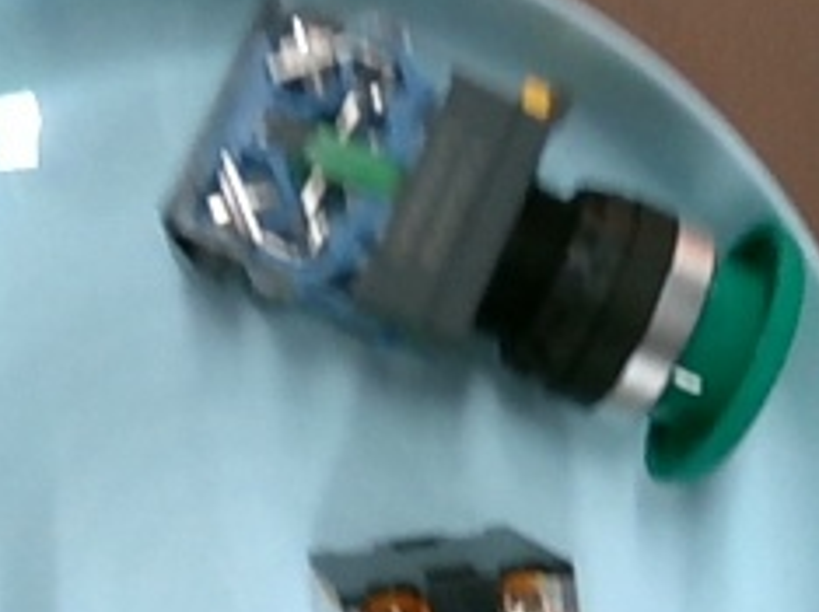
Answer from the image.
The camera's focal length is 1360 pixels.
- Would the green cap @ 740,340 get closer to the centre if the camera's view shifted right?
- yes
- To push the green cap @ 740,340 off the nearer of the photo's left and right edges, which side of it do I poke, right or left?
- left
